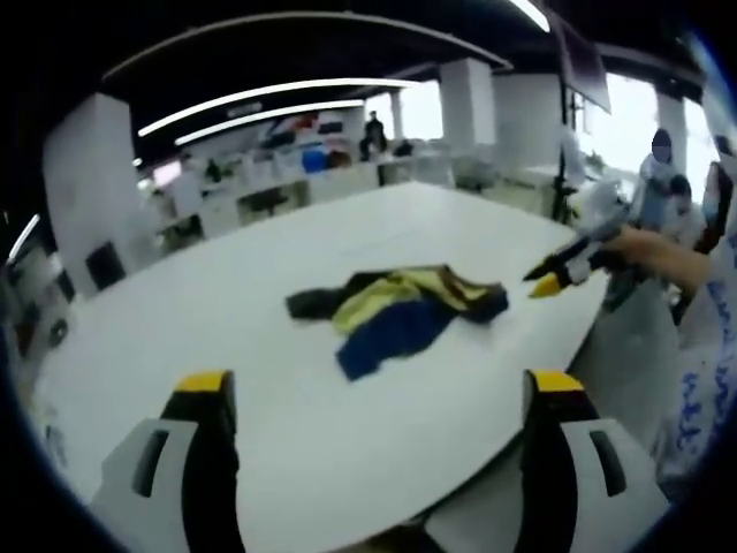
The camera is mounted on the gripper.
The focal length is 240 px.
The spot at (x=529, y=127) and the spot at (x=477, y=436): which is further from the camera? -> spot at (x=529, y=127)
How much distance separates the camera from the spot at (x=192, y=277) in meters? Digits only. -> 0.650
How far does the camera sit from the spot at (x=519, y=122) in meters? Digits only. -> 3.719
Camera-to-spot at (x=235, y=251) range in meters? Digits only. -> 0.778
Tell me the distance from the viewpoint to the spot at (x=410, y=427). Give it in meters. Digits only. -> 0.252
How far away from the viewer does the spot at (x=295, y=201) sit in meters? Digits only. -> 3.073
